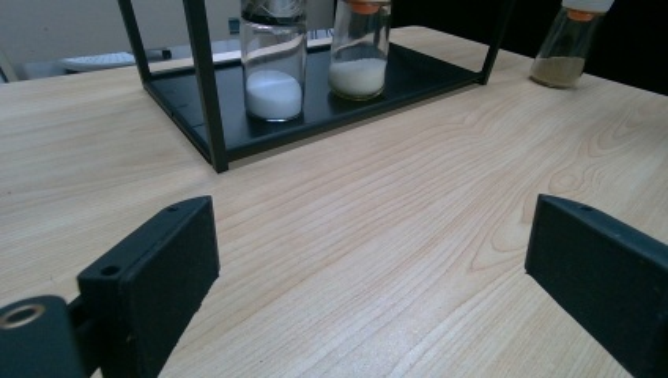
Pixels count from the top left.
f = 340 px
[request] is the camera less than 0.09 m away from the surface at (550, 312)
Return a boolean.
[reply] false
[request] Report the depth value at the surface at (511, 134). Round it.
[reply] 0.36 m
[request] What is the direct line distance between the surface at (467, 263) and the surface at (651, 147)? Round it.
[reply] 0.31 m
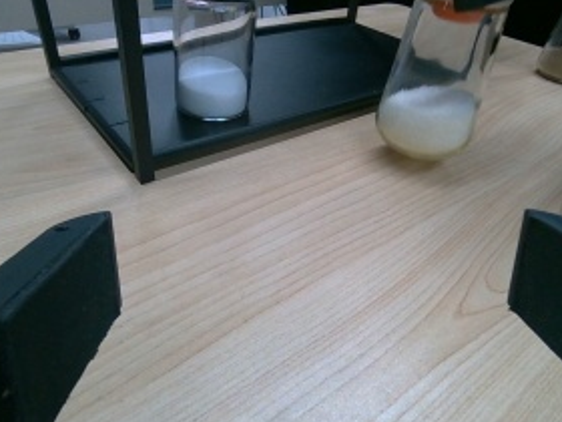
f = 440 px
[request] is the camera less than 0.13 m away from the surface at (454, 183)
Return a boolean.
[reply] false
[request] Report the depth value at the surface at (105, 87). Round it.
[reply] 0.36 m
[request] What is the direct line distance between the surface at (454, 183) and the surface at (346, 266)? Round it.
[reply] 0.13 m
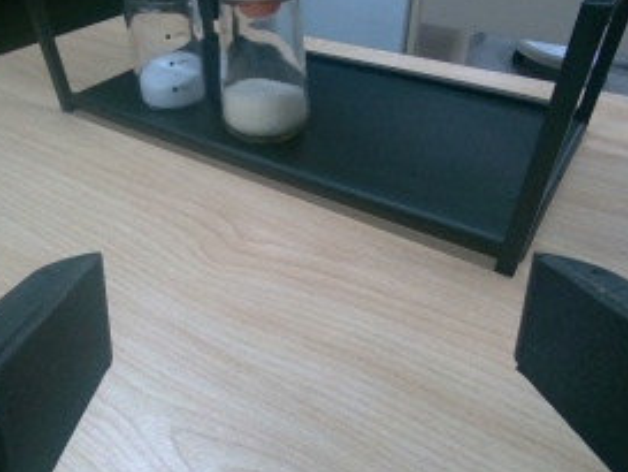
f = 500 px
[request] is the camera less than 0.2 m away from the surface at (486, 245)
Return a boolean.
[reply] false
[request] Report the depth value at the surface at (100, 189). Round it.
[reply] 0.35 m
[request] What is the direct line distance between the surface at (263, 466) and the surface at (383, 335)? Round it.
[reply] 0.09 m
